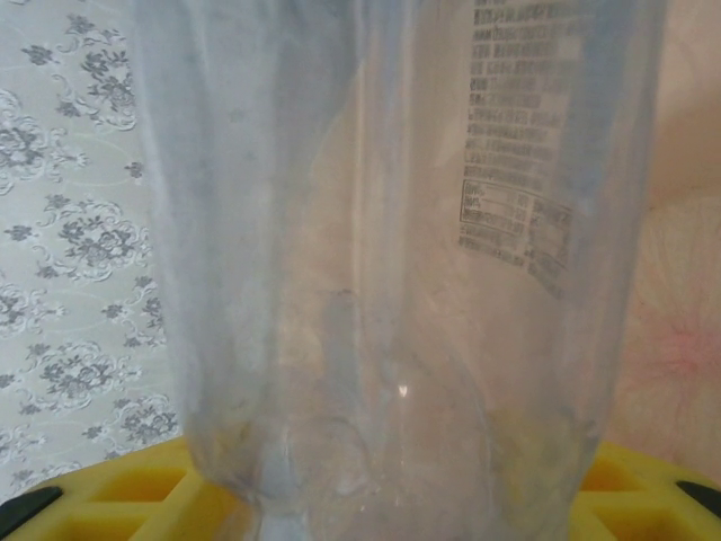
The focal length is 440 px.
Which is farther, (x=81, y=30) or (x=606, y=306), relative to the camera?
(x=606, y=306)

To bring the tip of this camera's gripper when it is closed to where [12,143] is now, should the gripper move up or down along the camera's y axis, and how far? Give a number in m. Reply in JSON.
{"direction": "up", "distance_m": 0.117}

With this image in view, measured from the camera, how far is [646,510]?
0.188 ft

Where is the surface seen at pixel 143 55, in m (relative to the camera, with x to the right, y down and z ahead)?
(-0.150, -0.148, 0.299)

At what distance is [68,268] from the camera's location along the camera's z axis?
1.062ft

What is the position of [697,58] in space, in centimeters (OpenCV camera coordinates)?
(13.8, -8.7, 17.9)

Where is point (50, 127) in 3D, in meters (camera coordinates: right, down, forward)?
(-0.206, -0.095, 0.288)

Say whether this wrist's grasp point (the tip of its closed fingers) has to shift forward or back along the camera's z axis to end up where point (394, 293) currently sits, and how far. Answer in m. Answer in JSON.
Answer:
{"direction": "forward", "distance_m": 0.169}

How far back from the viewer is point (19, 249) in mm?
302

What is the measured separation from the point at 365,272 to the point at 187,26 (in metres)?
0.22

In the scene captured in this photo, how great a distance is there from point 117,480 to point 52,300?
0.32 metres

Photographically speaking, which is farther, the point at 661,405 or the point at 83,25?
the point at 661,405

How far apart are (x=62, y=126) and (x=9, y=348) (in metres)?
0.17

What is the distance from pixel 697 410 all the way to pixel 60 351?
0.48 metres

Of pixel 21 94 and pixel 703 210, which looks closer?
pixel 21 94

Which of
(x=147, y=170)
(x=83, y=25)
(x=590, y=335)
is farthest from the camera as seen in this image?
(x=590, y=335)

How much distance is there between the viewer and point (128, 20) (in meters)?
0.29

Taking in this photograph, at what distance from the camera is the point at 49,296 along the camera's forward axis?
32.3 cm

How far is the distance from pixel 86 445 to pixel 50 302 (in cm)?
14.2

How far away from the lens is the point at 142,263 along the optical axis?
1.159 ft

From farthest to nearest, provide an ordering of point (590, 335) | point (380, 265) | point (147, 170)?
1. point (590, 335)
2. point (147, 170)
3. point (380, 265)

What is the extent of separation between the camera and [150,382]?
395 millimetres

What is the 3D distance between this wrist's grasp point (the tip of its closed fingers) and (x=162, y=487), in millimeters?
40

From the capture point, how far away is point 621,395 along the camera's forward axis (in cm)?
35.8

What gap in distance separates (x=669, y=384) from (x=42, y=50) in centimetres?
49.4

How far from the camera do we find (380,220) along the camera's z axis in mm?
248

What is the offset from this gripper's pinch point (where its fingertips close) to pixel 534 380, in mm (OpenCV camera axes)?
(128, 46, 233)
